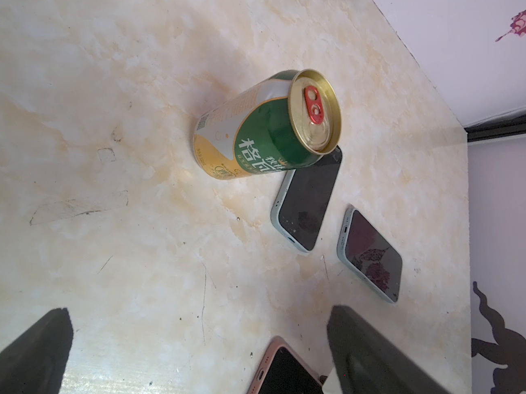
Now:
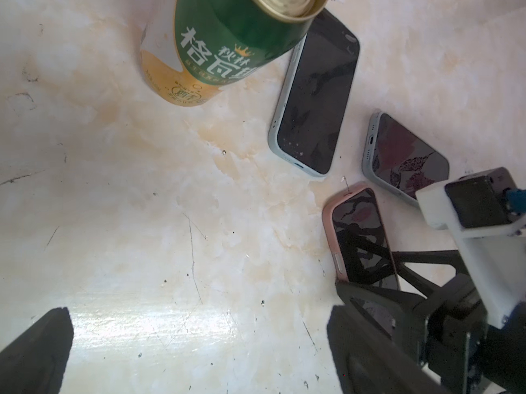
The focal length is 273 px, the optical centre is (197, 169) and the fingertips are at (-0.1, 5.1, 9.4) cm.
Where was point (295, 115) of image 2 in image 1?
[293, 200]
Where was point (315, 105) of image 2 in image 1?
[307, 194]
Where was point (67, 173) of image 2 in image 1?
[126, 214]
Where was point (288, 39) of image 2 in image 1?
[308, 160]
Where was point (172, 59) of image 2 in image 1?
[226, 151]
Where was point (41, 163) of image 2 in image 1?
[110, 203]
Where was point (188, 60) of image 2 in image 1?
[240, 155]
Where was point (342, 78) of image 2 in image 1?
[328, 177]
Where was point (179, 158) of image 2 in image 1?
[206, 217]
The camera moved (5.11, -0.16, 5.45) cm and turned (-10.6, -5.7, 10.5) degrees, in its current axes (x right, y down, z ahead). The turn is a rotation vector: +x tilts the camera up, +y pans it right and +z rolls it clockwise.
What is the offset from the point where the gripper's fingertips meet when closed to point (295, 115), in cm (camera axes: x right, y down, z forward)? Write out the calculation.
Match in image 1: (293, 200)
Lens distortion: small
With the camera's turn undone = (293, 200) rotated by (10.6, 5.7, -10.5) degrees = (324, 128)
Parallax in x = 324 - 295 = 29 px
Pixels from centre = 324 - 197 = 127 px
Depth = (focal length * move right - pixels from centre * move ahead) / parallax = (273 * 5.11 - 127 * 5.45) / 29 = (1395.03 - 692.15) / 29 = 702.88 / 29 = 24.2 cm
Right of the camera ~ 8.6 cm
Down from the camera ~ -4.4 cm
From the fingertips = (right, down, depth) - fingertips = (8.6, -4.4, 24.2) - (-0.1, 5.1, 9.4) = (8.7, -9.5, 14.8) cm
If I closed now, would that point be between the fingertips? no
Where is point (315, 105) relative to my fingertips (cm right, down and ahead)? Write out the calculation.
Match in image 1: (307, 194)
Lens distortion: small
With the camera's turn undone = (307, 194) rotated by (10.6, 5.7, -10.5) degrees = (339, 119)
Parallax in x = 339 - 315 = 24 px
Pixels from centre = 339 - 197 = 142 px
Depth = (focal length * move right - pixels from centre * move ahead) / parallax = (273 * 5.11 - 142 * 5.45) / 24 = (1395.03 - 773.9) / 24 = 621.13 / 24 = 25.9 cm
Right of the camera ~ 11.1 cm
Down from the camera ~ -5.7 cm
From the fingertips = (right, down, depth) - fingertips = (11.1, -5.7, 25.9) - (-0.1, 5.1, 9.4) = (11.2, -10.8, 16.5) cm
If I closed now, would that point be between the fingertips? no
